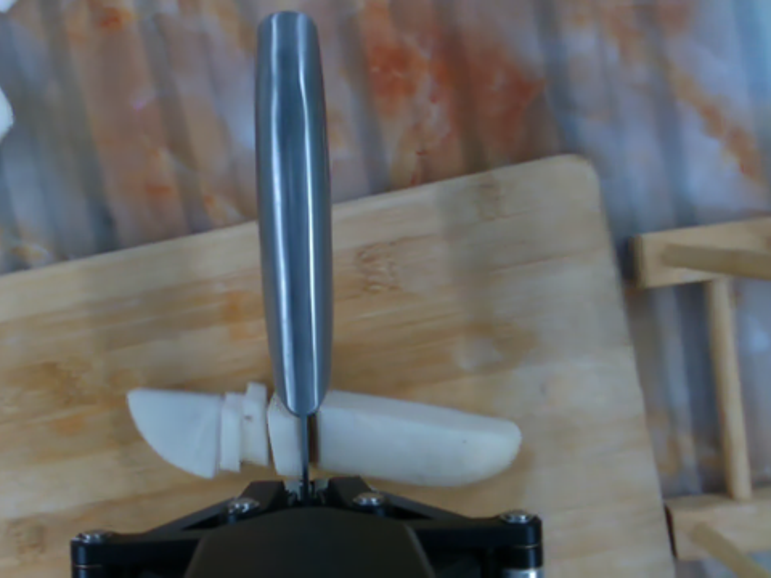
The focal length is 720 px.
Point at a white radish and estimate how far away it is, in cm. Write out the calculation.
Position in the image: (394, 440)
Opposite edges: (411, 482), (422, 404)
Apparent size = sqrt((422 - 411)**2 + (482 - 404)**2) = 79 px
True size ~ 3.1 cm
Depth = focal length * true size / apparent size = 720 * 3.1 / 79 = 28.3 cm
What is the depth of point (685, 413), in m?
0.309
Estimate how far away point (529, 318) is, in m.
0.293
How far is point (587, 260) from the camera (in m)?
0.291
